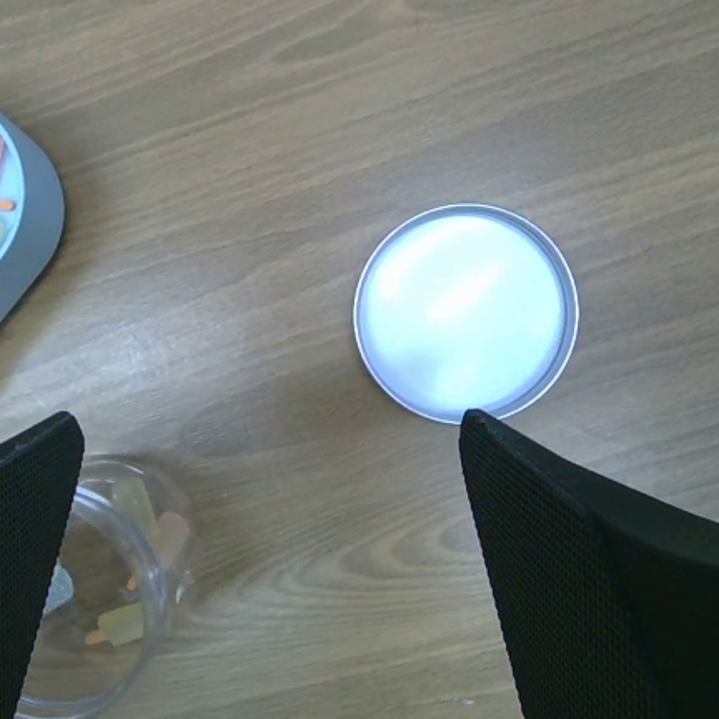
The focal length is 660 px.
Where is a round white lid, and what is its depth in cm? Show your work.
Position in the image: (466, 313)
Opposite edges: (354, 327), (575, 297)
Size in pixels = sqrt((575 - 354)**2 + (327 - 297)**2) = 223 px
Real size ~ 8.7 cm
Depth = focal length * real size / size in pixels = 660 * 8.7 / 223 = 25.7 cm
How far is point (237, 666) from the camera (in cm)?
27.6
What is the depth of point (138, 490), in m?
0.276
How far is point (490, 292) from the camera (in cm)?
26.1
